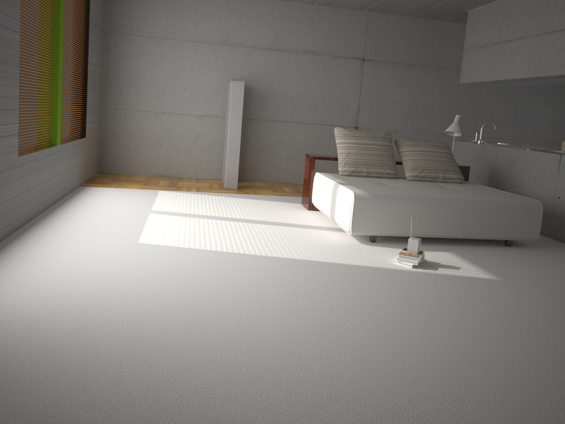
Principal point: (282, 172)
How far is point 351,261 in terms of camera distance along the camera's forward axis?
425cm

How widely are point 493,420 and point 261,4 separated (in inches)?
293

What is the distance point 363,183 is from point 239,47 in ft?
12.9

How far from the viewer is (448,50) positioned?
8993 mm

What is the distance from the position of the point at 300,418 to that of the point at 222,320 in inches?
38.4

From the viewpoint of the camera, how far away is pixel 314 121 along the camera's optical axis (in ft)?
28.6

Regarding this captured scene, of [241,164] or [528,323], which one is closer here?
[528,323]

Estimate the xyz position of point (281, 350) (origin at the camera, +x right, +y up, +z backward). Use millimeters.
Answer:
(-7, -931, -2555)

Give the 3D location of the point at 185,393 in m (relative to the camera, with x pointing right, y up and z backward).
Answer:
(-0.42, -0.95, -2.10)

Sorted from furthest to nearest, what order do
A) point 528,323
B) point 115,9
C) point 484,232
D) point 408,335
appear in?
point 115,9 → point 484,232 → point 528,323 → point 408,335

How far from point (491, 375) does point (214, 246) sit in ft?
8.41

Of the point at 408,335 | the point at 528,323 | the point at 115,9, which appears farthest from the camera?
the point at 115,9

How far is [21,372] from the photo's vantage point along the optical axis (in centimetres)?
217

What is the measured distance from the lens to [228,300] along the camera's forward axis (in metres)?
3.18

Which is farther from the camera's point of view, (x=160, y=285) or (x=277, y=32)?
(x=277, y=32)

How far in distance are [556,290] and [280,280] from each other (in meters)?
2.24

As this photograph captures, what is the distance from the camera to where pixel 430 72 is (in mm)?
8992

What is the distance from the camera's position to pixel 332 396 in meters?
2.17

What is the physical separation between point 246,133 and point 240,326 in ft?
19.5

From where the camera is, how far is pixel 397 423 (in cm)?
201

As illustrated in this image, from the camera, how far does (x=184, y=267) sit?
12.3ft

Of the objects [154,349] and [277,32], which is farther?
[277,32]

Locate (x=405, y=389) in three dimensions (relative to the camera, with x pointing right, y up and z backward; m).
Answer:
(0.57, -1.01, -2.28)
